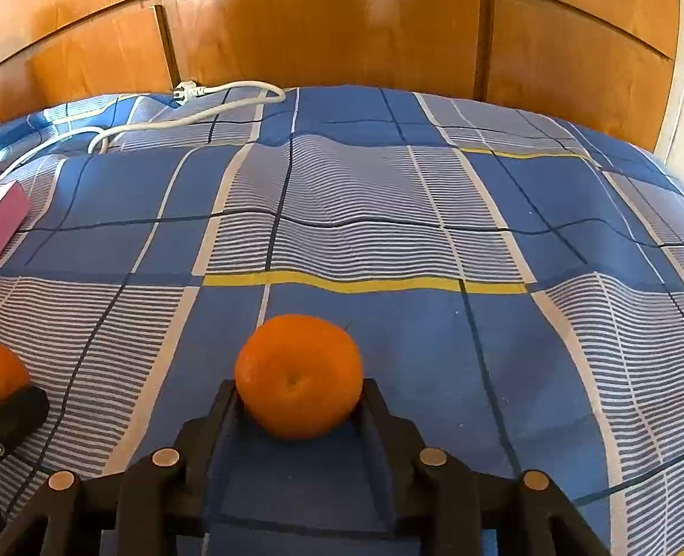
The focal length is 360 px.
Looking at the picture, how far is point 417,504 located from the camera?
2.58 inches

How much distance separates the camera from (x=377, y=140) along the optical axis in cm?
27.6

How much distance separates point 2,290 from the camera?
0.152 metres

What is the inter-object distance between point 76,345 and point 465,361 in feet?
0.566

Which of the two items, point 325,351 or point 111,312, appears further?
point 111,312

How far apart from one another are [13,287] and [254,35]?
367mm

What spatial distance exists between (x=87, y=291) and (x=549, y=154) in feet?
1.231

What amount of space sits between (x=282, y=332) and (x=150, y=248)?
4.79 inches

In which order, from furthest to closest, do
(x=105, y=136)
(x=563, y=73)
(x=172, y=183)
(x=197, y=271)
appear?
1. (x=563, y=73)
2. (x=105, y=136)
3. (x=172, y=183)
4. (x=197, y=271)

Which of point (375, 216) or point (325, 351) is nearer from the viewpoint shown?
point (325, 351)

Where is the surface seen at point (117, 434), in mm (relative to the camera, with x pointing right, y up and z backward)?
(-81, -58, -103)

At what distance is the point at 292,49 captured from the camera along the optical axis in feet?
1.181

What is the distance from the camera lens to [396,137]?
282 mm

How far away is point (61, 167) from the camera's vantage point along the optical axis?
9.17 inches

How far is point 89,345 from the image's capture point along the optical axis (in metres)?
0.131

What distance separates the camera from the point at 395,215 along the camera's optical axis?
20.3 centimetres

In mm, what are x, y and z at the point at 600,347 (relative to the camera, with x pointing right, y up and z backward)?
(121, -29, -131)

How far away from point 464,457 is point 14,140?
2.164 feet

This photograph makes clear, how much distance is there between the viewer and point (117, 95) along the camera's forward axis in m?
0.361

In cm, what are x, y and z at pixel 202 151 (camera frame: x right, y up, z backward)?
(-10.4, 9.9, -24.8)

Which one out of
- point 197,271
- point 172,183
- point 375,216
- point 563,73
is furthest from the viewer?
point 563,73

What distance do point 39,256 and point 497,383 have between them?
0.902 ft

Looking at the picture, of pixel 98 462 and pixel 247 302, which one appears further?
pixel 247 302
